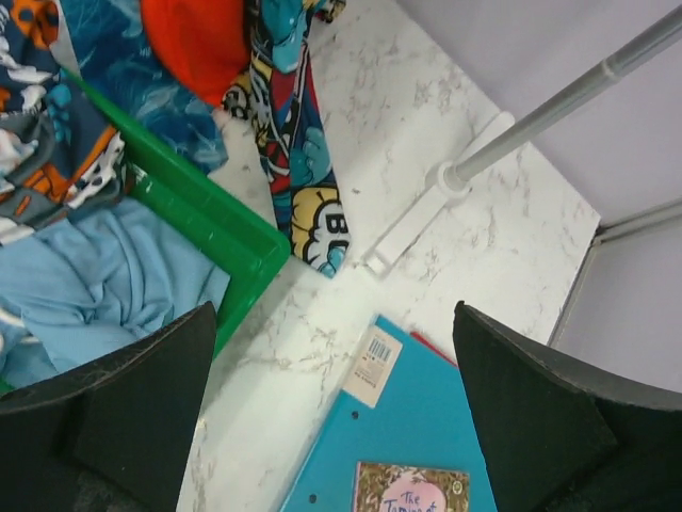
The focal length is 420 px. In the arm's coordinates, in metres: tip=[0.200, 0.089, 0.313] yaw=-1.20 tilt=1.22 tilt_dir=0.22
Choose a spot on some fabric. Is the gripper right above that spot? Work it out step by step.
Fabric: pixel (104, 277)
Where the gripper would land: (223, 367)
Offset right in the picture ≈ -0.112 m
Offset up in the picture ≈ 0.071 m
Picture right, in the arm's axes = (cos(yaw), sin(yaw)) = (cos(-1.20), sin(-1.20)) = (0.362, -0.932)
Picture up, in the arm's axes = (-sin(yaw), cos(yaw)) = (0.932, 0.362)
Move = offset right × picture right + offset up × picture up = -0.112 × (0.362, -0.932) + 0.071 × (0.932, 0.362) = (0.026, 0.130) m
Target = tip + move = (0.200, 0.089) + (0.026, 0.130) = (0.226, 0.219) m
Length of the move = √(0.026² + 0.130²) = 0.133 m
Lined up (within 0.02 m)? 0.133 ≥ 0.02, so no
